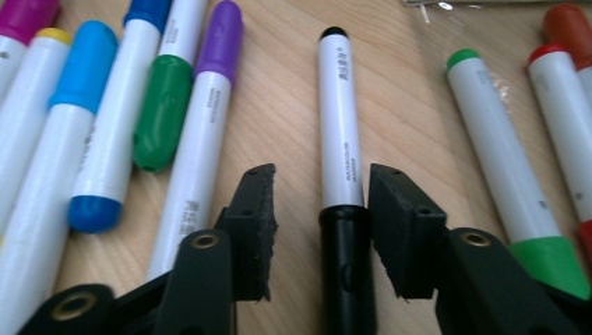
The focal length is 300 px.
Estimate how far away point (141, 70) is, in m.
0.121
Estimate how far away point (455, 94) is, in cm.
13.6
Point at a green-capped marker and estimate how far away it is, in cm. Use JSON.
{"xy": [164, 113], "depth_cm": 11.0}
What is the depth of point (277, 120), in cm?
13.0
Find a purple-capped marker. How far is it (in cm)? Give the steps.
Pixel: (203, 117)
Edge pixels: (180, 138), (221, 147)
Size in pixels = √((221 − 180)² + (147 − 138)²) = 42 px
Real size ≈ 1.5 cm
Distance from the camera = focal length × real size / size in pixels = 300 × 1.5 / 42 = 10.7 cm
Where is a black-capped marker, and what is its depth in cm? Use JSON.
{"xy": [342, 159], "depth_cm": 11.0}
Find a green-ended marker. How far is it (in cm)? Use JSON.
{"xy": [510, 173], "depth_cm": 11.0}
